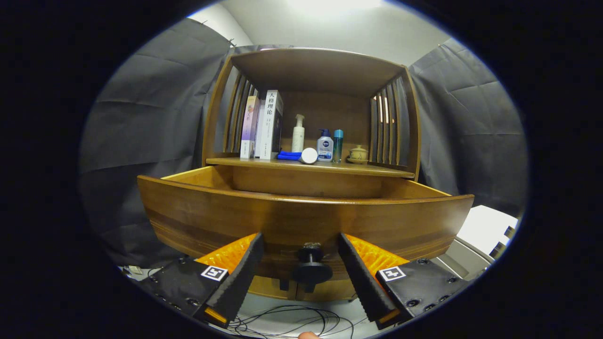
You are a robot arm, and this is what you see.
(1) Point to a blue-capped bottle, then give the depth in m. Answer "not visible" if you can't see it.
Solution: <324, 146>, 0.567 m
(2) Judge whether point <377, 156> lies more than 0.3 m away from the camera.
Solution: yes
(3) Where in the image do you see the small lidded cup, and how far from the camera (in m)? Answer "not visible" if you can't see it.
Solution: <358, 153>, 0.582 m
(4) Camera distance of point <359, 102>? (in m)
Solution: roughly 0.642 m
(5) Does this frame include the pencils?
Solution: no
